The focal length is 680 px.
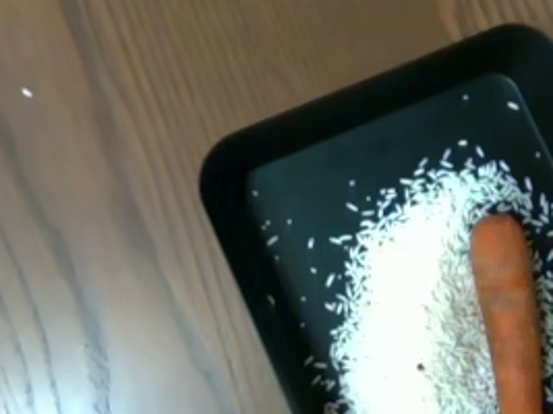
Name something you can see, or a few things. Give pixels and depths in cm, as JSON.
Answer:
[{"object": "black tray", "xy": [282, 245], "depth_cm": 34.7}, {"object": "carrot", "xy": [504, 348], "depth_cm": 31.6}]

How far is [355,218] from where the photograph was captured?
347mm

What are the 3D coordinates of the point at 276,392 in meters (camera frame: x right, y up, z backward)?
(0.000, -0.093, -0.336)

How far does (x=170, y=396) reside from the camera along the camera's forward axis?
1.109 feet

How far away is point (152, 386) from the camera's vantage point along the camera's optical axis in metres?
0.339

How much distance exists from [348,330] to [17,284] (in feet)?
0.558

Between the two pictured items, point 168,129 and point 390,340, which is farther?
point 168,129

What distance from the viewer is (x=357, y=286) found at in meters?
0.341

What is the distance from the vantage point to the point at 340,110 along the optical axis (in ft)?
1.153

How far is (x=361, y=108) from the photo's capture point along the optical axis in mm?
353

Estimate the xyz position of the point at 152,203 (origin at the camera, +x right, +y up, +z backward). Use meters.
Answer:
(-0.063, 0.001, -0.355)

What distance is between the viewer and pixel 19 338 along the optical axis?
0.346 meters

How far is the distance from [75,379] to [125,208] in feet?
0.295

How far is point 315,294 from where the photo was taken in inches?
13.43

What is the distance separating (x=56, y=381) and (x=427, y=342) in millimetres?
187

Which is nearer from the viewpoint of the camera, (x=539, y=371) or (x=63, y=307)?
(x=539, y=371)

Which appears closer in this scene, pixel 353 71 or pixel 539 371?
pixel 539 371
